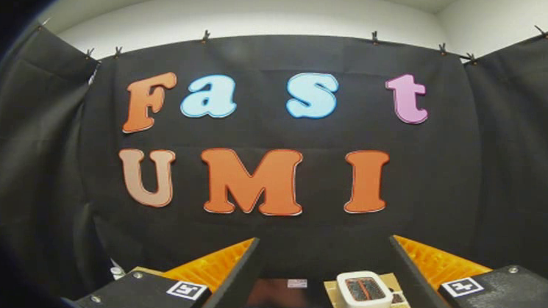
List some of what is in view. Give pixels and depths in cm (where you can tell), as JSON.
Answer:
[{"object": "small square black-and-white marker", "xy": [187, 289], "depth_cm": 8.0}, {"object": "white pop-up toaster", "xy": [364, 296]}]

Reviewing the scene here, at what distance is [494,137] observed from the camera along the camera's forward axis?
711mm

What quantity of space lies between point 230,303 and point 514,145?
1102 mm

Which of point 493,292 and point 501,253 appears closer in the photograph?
point 493,292

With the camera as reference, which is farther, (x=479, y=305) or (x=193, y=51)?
(x=193, y=51)

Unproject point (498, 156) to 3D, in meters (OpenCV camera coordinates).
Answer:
(0.933, 0.009, 0.691)

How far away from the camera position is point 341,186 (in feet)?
2.708

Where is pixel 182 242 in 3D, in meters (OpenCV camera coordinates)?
(-0.398, 0.407, 0.883)

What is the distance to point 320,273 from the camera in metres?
0.826

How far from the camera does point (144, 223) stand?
89.9 cm

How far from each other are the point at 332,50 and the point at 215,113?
522mm

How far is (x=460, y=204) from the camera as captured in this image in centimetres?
77.1

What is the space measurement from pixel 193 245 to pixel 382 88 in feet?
3.378

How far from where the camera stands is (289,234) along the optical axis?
2.757 feet

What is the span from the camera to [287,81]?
2.796 feet

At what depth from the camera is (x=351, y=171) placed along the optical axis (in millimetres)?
824

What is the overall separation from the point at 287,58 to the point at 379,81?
0.367m
